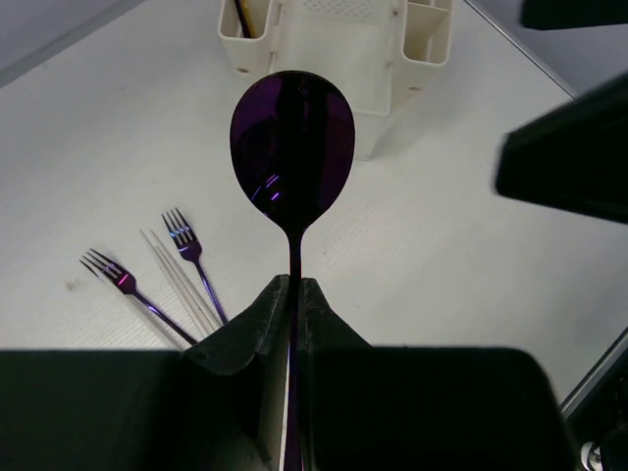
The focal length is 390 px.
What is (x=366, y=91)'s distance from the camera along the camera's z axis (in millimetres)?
477

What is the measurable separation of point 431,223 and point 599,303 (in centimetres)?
21.1

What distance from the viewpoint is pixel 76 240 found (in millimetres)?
417

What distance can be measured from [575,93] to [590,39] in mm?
65

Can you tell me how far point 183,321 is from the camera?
1.323 ft

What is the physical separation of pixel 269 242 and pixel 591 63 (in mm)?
484

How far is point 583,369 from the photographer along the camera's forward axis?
0.41m

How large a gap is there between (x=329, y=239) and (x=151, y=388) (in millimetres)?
398

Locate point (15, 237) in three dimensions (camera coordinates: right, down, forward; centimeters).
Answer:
(-32.2, -0.4, 41.4)

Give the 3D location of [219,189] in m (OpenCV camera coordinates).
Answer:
(-0.104, -0.059, 0.440)

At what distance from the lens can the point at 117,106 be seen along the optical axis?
45.7cm

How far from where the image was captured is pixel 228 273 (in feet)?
1.37

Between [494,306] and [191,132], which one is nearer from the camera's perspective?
[494,306]

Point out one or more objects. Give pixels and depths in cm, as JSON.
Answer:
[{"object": "purple spoon", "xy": [292, 142], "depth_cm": 11.9}]

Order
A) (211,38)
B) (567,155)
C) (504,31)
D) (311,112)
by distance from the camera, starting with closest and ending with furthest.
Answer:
1. (567,155)
2. (311,112)
3. (211,38)
4. (504,31)

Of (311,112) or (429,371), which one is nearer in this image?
(429,371)

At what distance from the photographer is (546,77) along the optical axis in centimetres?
50.3

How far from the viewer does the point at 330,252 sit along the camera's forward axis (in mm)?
430
